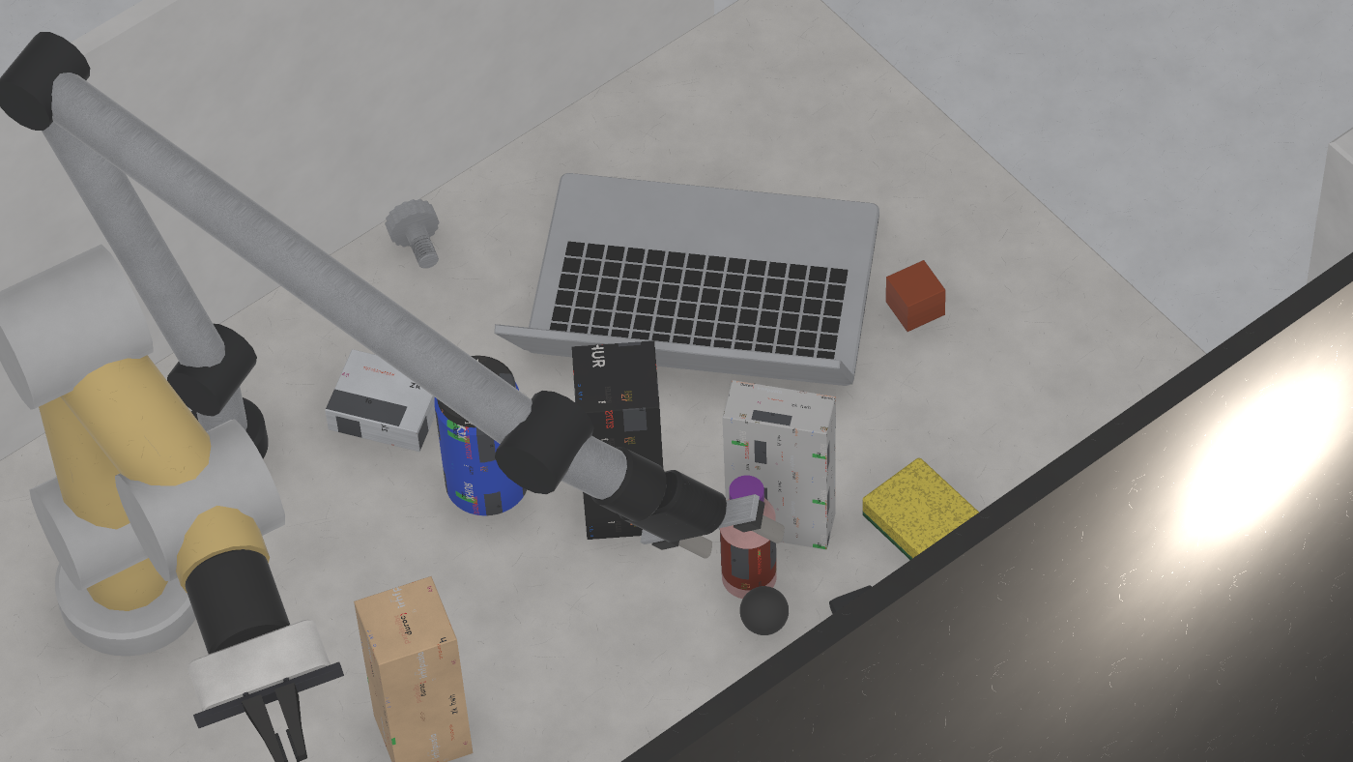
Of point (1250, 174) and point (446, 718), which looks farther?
point (1250, 174)

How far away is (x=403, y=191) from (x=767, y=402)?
0.724 metres

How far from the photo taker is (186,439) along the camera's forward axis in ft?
10.816

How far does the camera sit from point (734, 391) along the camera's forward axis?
3.499 meters

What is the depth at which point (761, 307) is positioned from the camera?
376.0cm

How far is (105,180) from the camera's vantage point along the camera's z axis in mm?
3424

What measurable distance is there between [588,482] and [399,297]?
23.89 inches

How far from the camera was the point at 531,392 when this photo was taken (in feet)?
12.227

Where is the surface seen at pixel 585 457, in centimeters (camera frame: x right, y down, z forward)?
(-7.2, 6.1, 322.7)

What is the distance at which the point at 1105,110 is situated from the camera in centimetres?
499.8

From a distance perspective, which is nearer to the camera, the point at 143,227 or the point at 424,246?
the point at 143,227

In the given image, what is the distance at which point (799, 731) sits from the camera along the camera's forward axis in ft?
9.677

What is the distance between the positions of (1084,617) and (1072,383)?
592 mm

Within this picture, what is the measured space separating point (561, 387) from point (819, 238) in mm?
285

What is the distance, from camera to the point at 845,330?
12.276ft

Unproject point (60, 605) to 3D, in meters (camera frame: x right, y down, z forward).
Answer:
(-0.538, 0.196, 3.570)

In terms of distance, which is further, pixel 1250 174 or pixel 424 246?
pixel 1250 174
